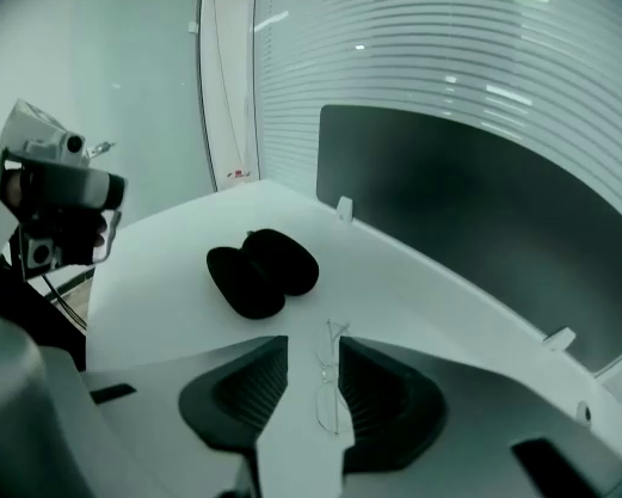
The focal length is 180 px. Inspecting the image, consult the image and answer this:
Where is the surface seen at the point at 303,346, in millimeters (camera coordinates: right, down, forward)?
(-8, 114, 194)

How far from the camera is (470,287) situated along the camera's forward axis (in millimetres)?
252

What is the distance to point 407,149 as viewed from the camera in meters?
0.253

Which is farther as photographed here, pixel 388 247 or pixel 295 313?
pixel 388 247

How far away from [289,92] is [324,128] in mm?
201

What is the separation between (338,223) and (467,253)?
0.260m

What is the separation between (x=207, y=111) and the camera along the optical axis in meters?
1.024

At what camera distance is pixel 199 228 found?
38.3cm

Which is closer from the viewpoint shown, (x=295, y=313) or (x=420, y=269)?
(x=295, y=313)

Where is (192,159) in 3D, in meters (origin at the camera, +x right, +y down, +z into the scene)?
(-0.874, -0.668, 1.122)

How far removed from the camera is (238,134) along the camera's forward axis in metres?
1.422

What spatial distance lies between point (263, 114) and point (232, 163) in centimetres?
119.1

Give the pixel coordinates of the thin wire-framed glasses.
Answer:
(324, 391)

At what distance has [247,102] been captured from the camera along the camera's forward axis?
0.520 metres

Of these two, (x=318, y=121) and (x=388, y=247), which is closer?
(x=388, y=247)

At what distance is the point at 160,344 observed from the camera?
0.179 m

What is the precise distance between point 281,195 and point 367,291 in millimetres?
389

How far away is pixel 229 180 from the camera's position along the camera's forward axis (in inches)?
59.76
